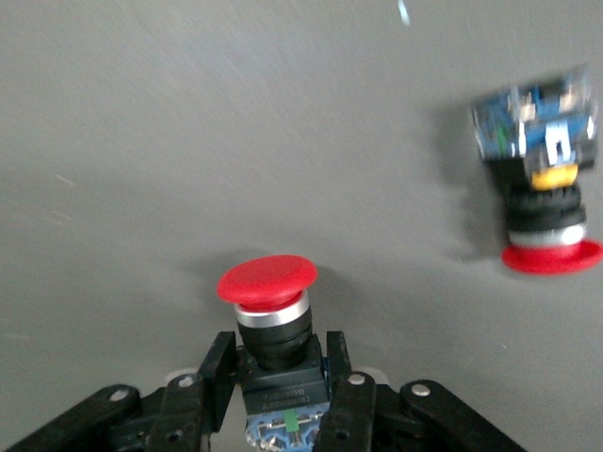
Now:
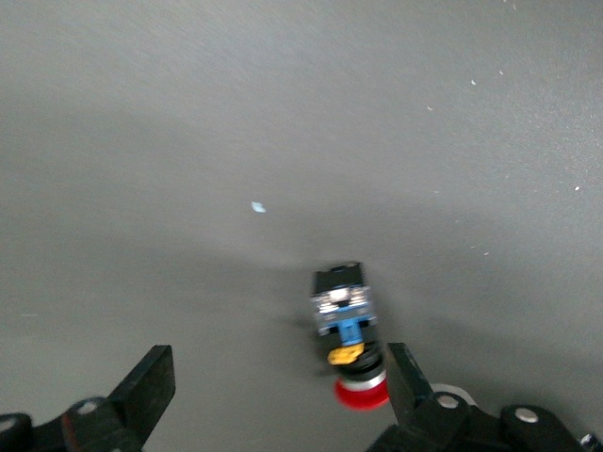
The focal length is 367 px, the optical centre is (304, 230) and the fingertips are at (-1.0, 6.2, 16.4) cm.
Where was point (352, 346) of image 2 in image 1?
[563, 167]
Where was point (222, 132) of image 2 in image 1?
out of view
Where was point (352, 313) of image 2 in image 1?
[564, 116]
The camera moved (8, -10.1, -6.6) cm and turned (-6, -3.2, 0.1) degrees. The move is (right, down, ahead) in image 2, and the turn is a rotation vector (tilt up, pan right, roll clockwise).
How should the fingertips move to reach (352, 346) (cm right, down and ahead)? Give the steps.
Match in image 1: (563, 167)
Lens distortion: small
With the camera's turn undone = (563, 167) rotated by (6, 3.2, -0.1) degrees = (602, 122)
Disparity in x = 602 - 352 = 250 px
Pixels from centre = 602 - 304 = 298 px
Depth = (focal length × move right - pixels from centre × move ahead) / disparity = (367 × 8 - 298 × (-6.6)) / 250 = (2936 - (-1966.8)) / 250 = 4902.8 / 250 = 19.6 cm
Right of the camera = (x - centre x) × depth / focal length = (352 - 304) × 19.6 / 367 = 2.6 cm
Down from the camera = (y - centre y) × depth / focal length = (346 - 230) × 19.6 / 367 = 6.2 cm
From the fingertips = (right, down, depth) - fingertips = (2.6, 6.2, 19.6) - (-1.0, 6.2, 16.4) = (3.6, 0.0, 3.2) cm
Between the fingers? no
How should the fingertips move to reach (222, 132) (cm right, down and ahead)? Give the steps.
Match in image 1: out of view, so can't triangulate
Estimated depth ≈ 20.3 cm
Right of the camera = (x - centre x) × depth / focal length = (222 - 304) × 20.3 / 367 = -4.5 cm
Down from the camera = (y - centre y) × depth / focal length = (132 - 230) × 20.3 / 367 = -5.4 cm
From the fingertips = (right, down, depth) - fingertips = (-4.5, -5.4, 20.3) - (-1.0, 6.2, 16.4) = (-3.5, -11.6, 3.9) cm
Between the fingers? no
